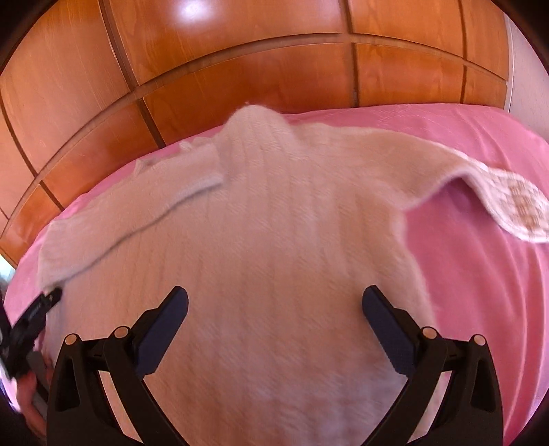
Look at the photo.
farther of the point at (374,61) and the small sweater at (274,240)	the point at (374,61)
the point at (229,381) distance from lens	0.09m
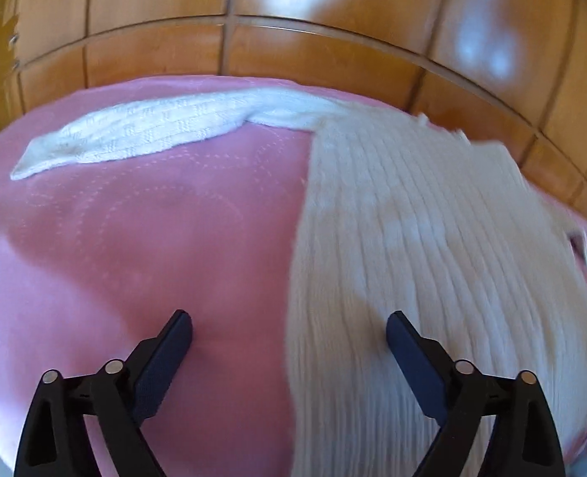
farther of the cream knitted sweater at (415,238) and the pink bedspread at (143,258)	the cream knitted sweater
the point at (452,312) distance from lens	0.13m
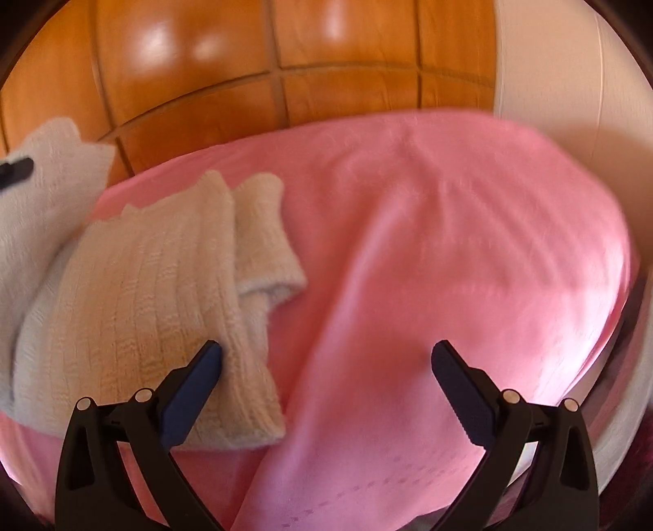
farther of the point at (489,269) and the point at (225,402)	the point at (489,269)
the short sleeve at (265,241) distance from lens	0.17m
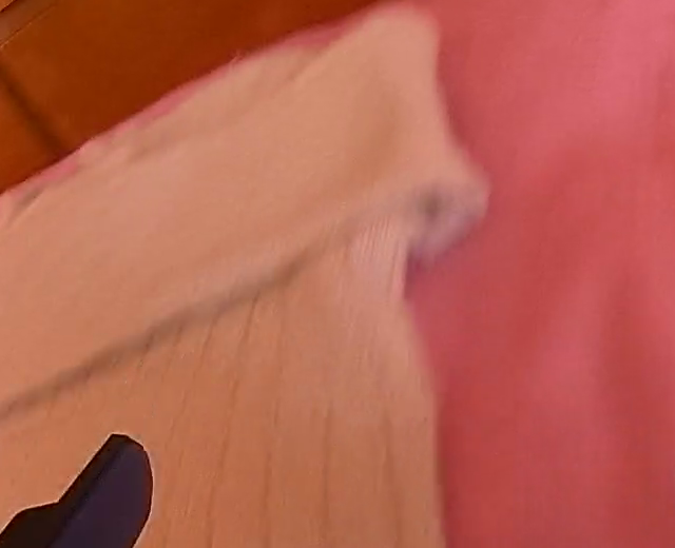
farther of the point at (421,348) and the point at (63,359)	the point at (63,359)
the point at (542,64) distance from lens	0.27m
